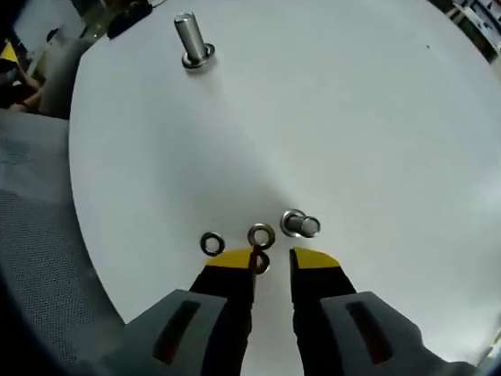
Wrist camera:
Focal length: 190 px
(1) Test: the small steel washer located at (257,228) width greater than 8 mm? Answer yes or no.
Solution: yes
(2) please estimate depth for the small steel washer located at (257,228)
Solution: 132 mm
